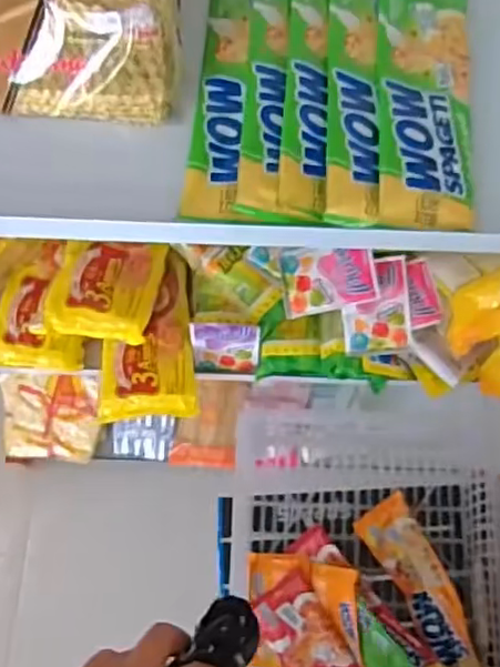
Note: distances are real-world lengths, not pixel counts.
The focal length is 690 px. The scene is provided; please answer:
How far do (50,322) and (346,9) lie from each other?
448 millimetres

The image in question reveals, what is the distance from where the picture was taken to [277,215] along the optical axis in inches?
19.77

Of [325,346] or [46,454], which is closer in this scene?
[325,346]

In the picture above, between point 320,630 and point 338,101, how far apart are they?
23.97 inches

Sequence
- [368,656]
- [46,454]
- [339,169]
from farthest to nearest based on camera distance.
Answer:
[46,454], [368,656], [339,169]

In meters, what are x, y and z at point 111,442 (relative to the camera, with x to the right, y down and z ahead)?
(-0.239, 0.190, 1.216)

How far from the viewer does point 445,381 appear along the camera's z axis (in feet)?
2.65

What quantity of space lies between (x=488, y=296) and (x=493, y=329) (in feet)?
0.12

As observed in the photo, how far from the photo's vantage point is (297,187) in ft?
1.65

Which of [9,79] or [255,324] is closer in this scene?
[9,79]

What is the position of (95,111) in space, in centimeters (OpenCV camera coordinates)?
(-11.9, -17.3, 55.0)

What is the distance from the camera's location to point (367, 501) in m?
0.91

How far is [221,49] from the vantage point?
1.887ft

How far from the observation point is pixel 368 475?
922mm

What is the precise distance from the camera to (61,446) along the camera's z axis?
1.20 meters

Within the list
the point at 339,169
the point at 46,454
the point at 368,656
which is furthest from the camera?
the point at 46,454

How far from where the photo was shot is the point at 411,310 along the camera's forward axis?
0.79m

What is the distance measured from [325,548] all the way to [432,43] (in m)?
0.60

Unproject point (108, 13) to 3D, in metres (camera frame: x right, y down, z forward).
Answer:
(-0.099, -0.225, 0.497)

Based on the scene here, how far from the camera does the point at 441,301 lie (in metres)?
0.77

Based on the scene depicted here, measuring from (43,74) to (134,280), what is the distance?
0.30 meters

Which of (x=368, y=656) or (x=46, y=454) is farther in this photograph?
(x=46, y=454)

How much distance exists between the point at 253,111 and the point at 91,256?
0.33 m
